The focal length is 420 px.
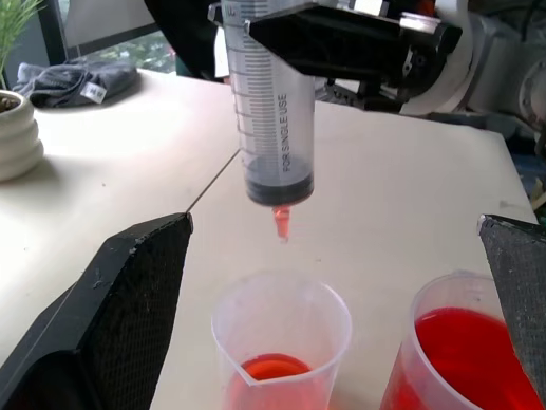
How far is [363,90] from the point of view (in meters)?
0.221

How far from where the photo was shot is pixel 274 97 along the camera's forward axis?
7.87 inches

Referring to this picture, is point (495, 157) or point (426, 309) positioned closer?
point (426, 309)

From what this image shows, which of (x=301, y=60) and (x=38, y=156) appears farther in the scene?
(x=38, y=156)

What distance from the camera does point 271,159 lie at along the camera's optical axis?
0.222m

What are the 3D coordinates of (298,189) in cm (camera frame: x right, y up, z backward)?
(1.4, 0.9, -23.6)

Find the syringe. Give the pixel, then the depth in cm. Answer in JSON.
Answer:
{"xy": [269, 101], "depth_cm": 20.1}

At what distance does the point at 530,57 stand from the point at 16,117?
50.4 centimetres

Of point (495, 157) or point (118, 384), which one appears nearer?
point (118, 384)

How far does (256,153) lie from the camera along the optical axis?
22.3 centimetres

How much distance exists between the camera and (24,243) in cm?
41.2

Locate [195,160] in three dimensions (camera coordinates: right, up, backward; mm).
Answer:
(-103, 60, -563)

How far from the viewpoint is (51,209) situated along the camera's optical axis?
458mm

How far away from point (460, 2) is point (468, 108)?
7.2cm

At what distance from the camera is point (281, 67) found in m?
0.191

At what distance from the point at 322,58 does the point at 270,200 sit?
0.085m

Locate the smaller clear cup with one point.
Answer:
(280,367)

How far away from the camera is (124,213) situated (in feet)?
1.500

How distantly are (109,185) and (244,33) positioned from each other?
0.371 meters
